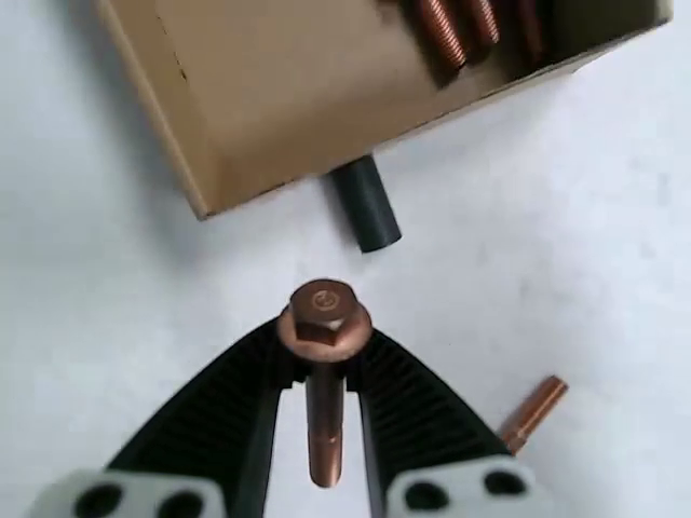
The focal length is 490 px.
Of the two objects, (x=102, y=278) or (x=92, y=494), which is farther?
(x=102, y=278)

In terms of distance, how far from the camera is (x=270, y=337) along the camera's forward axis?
120 millimetres

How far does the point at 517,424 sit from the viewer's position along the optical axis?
0.209m

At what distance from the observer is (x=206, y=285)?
0.197 meters

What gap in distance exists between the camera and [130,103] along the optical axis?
0.183 m

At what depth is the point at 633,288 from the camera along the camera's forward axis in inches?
7.85

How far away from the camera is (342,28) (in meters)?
0.177

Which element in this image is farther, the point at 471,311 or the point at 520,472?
the point at 471,311

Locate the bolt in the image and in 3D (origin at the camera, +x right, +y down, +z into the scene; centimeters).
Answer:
(323, 432), at (-0.4, 4.8, 13.1)

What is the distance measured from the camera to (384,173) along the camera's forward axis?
0.621ft

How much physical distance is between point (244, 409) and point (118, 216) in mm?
125

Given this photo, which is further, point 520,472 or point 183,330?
point 183,330

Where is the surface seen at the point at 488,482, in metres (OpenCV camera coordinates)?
(0.024, 0.036, 0.078)

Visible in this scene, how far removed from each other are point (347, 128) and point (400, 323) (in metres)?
0.081

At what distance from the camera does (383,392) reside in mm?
102

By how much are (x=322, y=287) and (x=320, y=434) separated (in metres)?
0.045

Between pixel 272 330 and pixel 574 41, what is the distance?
144 millimetres

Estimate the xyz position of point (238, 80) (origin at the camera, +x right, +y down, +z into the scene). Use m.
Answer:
(-0.037, -0.063, 0.180)
